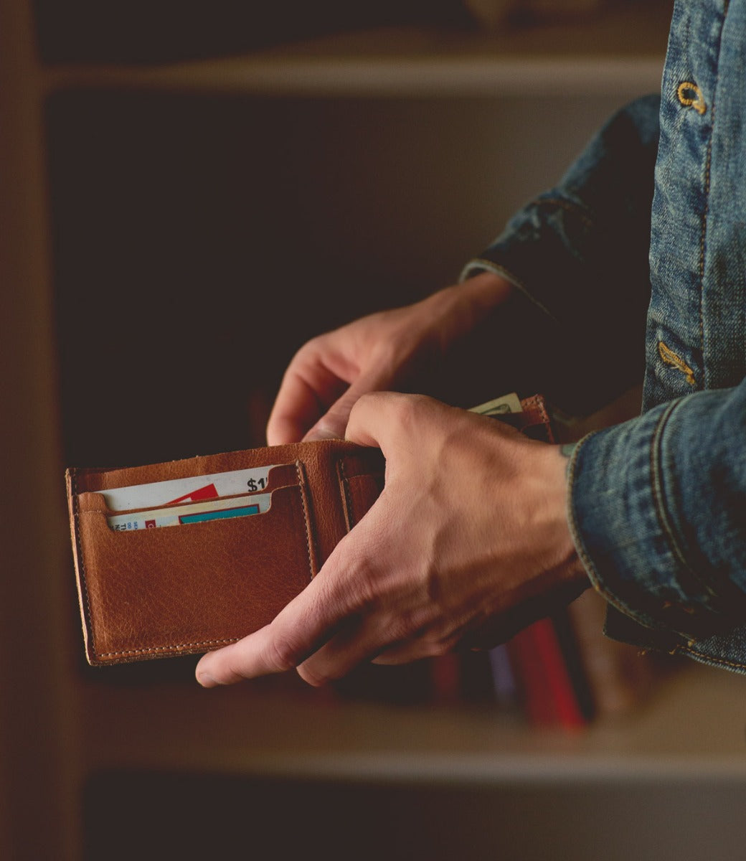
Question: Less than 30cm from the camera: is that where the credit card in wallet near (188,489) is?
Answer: Nope

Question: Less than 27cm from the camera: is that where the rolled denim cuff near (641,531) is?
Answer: Nope

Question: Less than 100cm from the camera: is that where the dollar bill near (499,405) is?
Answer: Yep

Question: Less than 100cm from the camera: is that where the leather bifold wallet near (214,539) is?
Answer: Yep

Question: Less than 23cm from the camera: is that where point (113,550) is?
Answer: Nope

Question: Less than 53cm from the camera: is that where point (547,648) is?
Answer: Nope

